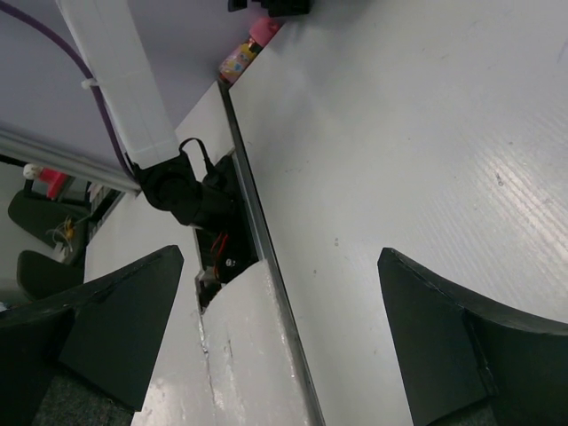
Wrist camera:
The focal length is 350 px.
Seen from the camera, the metal rail at (266, 257) lies at a depth of 0.432 meters.
From the viewpoint of this photo, the surface at (218, 255) is 0.487 meters away.
A straight line from the surface at (47, 30) to the metal rail at (266, 257) would be 0.447 meters long.
Weighing the surface at (145, 406) against the surface at (139, 327) for camera distance, the nearer is the surface at (139, 327).
The surface at (47, 30) sits 0.487 meters from the camera.
The surface at (546, 224) sits 0.244 meters from the camera.
